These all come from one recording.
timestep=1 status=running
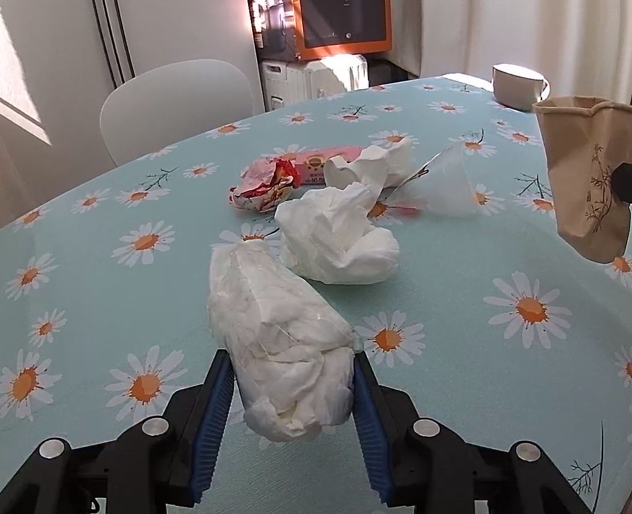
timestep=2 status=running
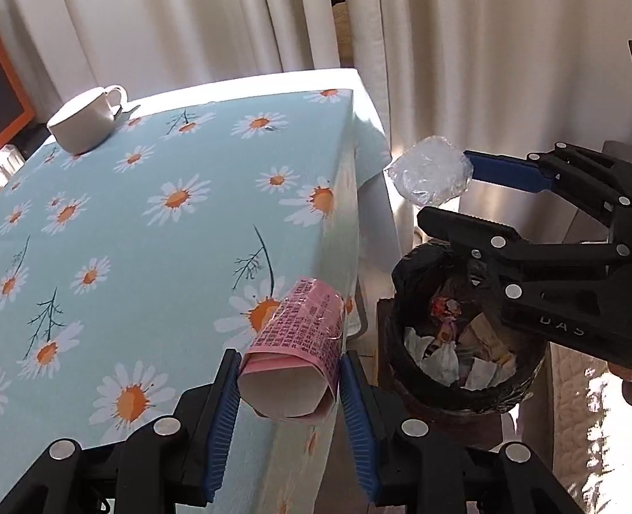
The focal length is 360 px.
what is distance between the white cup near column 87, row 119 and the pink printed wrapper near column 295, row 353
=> Approx. 0.476 m.
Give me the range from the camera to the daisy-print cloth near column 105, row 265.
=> Approx. 0.259 m.
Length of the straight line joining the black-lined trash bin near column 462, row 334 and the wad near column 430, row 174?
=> Approx. 0.475 m.
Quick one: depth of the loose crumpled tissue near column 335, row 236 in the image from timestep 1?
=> Approx. 0.203 m.
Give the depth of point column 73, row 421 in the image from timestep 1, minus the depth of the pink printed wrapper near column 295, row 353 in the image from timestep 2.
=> 0.049 m.
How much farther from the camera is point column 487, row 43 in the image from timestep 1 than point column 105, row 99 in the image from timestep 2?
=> 0.467 m.
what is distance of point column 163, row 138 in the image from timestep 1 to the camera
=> Approx. 0.758 m.
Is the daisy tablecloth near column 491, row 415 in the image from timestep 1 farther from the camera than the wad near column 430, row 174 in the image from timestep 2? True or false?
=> False.
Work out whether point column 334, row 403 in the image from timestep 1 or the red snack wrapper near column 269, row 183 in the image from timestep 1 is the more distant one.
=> The red snack wrapper near column 269, row 183 in the image from timestep 1.
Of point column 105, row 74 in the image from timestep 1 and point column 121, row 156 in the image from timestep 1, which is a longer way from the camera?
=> Point column 105, row 74 in the image from timestep 1.
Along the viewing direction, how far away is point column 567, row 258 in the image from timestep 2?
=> Approx. 0.125 m.
